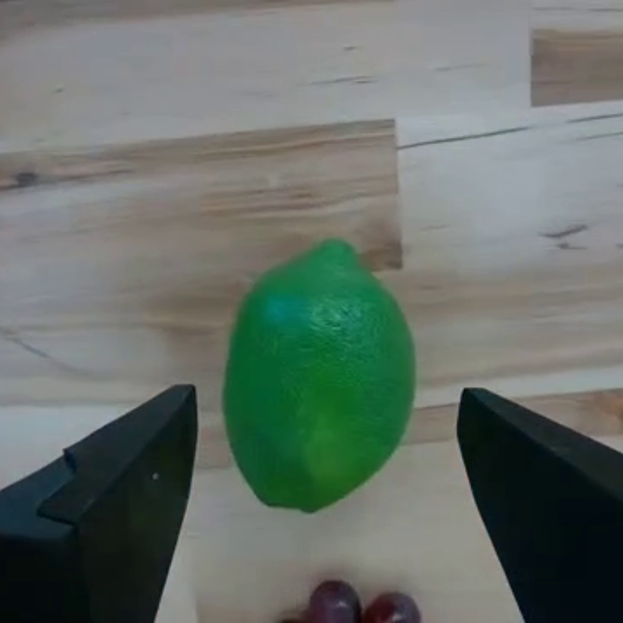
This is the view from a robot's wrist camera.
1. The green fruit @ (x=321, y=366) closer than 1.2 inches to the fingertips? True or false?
True.
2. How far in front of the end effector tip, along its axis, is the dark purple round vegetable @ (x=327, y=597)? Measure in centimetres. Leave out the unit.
4.2
